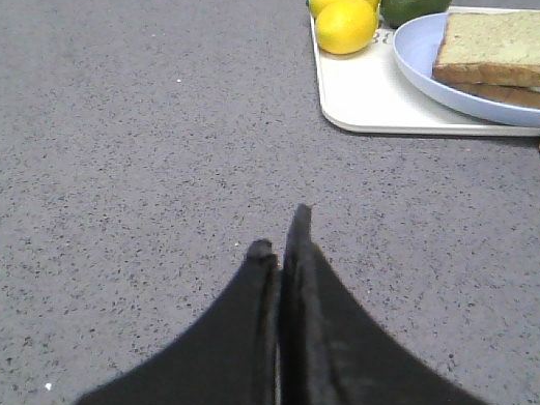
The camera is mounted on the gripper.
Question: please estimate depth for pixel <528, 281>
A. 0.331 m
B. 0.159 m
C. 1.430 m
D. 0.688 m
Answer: A

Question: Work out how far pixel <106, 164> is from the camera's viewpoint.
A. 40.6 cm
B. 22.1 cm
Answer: A

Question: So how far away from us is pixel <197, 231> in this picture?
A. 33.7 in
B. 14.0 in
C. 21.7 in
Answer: B

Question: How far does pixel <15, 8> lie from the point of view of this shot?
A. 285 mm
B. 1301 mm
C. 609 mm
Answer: C

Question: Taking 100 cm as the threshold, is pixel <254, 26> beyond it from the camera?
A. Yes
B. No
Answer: B

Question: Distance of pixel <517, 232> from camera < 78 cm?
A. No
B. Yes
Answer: B

